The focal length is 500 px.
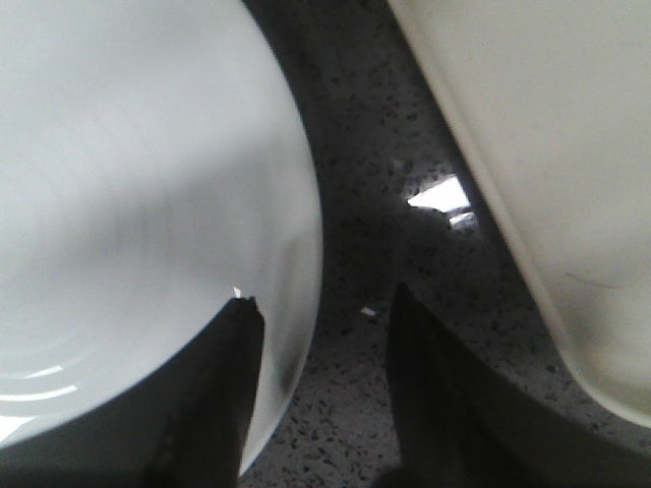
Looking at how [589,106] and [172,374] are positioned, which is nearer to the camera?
[172,374]

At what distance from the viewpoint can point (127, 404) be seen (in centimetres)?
7.4

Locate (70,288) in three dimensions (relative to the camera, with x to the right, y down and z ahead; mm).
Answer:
(-70, 18, 138)

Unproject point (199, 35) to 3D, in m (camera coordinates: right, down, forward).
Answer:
(-0.031, -0.046, 0.124)

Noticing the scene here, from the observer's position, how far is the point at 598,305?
127mm

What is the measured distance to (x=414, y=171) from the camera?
0.420 ft

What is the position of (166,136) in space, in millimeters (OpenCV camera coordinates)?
(-41, -22, 129)

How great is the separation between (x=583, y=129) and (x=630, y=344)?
0.184 feet

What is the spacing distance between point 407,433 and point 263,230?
6.0 centimetres

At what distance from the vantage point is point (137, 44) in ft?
0.41

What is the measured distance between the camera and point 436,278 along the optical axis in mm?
132

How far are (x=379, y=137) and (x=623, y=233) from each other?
0.213 feet

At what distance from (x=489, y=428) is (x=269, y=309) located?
0.07 meters

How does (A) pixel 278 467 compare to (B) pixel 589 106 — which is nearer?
(B) pixel 589 106

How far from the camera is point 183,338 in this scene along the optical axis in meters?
0.14

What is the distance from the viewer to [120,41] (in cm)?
12.5

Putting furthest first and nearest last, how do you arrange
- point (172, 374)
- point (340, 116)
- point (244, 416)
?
point (340, 116) → point (244, 416) → point (172, 374)

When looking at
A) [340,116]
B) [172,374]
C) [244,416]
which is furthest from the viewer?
[340,116]

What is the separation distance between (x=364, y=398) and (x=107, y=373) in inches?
2.85

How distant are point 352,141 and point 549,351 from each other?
77mm

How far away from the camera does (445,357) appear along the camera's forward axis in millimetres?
93

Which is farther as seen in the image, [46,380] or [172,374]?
[46,380]

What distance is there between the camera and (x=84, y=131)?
0.13 metres
